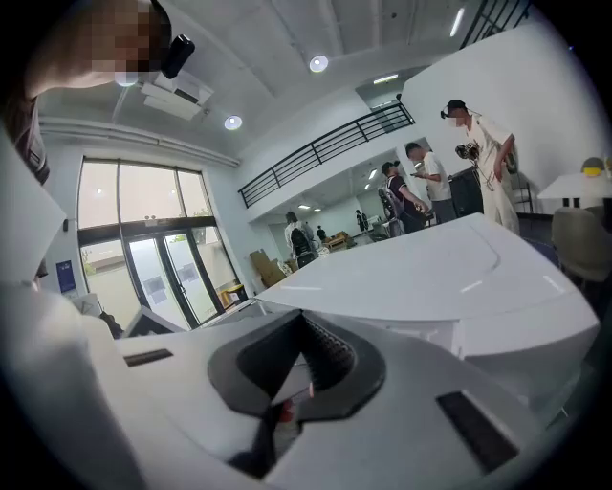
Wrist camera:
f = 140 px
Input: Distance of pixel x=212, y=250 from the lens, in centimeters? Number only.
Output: 381.7
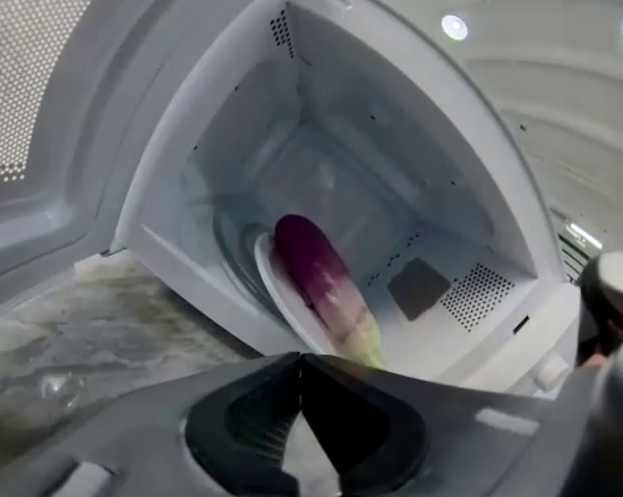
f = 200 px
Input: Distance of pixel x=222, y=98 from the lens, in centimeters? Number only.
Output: 10.1
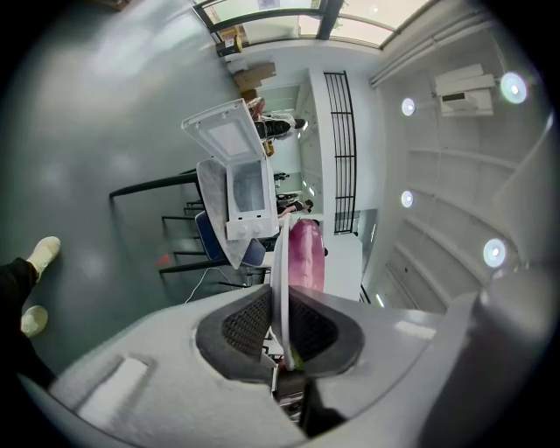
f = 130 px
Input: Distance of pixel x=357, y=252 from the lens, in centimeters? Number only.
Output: 404.6
